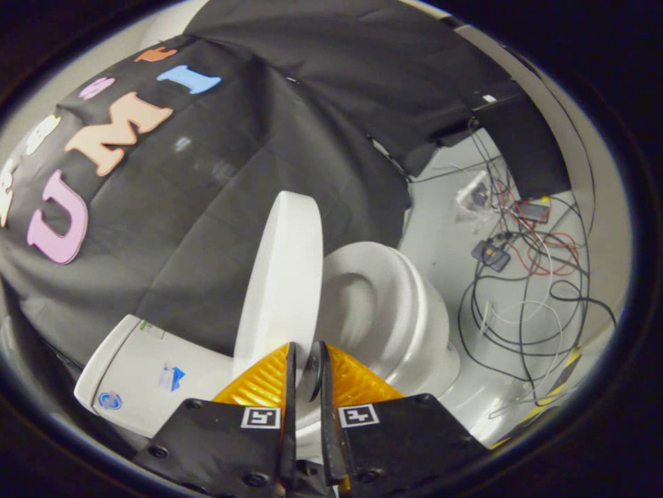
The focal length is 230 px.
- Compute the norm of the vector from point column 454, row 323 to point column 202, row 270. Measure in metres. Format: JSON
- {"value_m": 0.652}
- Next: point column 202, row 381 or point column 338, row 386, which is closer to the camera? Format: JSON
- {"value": "point column 338, row 386"}
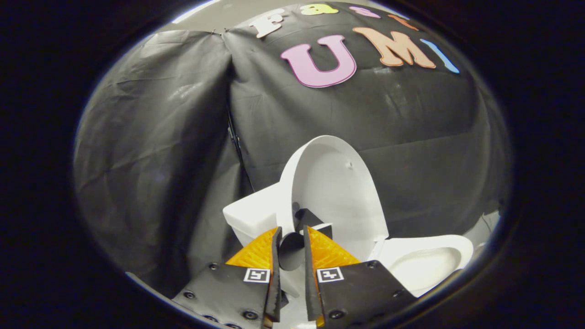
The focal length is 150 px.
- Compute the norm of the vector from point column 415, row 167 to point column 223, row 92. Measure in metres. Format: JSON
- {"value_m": 0.905}
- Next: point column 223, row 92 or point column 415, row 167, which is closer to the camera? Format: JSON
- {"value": "point column 415, row 167"}
